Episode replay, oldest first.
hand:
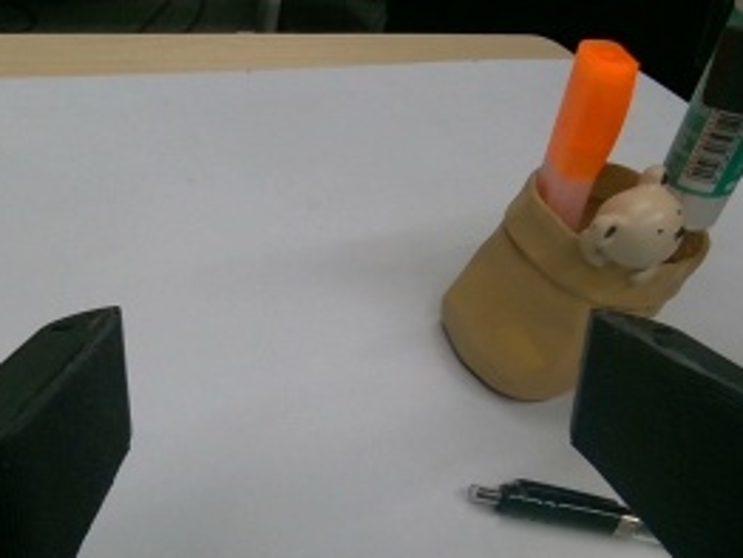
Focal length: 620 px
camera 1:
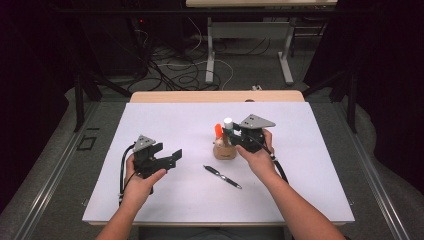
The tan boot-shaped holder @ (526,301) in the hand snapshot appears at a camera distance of 234 mm.
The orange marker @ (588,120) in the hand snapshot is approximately 20 mm in width.
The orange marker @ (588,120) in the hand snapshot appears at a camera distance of 199 mm.
